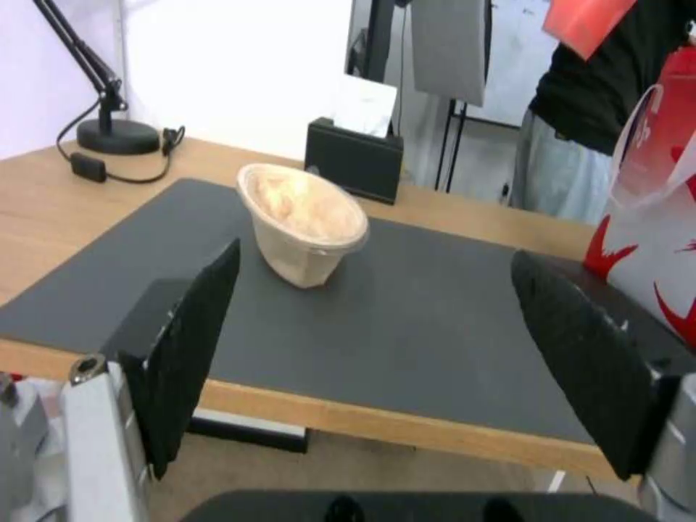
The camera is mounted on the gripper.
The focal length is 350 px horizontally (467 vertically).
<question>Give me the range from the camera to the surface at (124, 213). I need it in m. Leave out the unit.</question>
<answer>0.471</answer>
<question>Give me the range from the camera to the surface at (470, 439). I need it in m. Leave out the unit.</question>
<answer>0.317</answer>
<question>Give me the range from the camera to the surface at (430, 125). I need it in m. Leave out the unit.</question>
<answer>3.324</answer>
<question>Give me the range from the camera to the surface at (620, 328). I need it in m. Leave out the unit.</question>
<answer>0.088</answer>
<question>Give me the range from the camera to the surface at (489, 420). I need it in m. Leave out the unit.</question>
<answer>0.321</answer>
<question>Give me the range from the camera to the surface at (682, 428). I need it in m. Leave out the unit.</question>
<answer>0.075</answer>
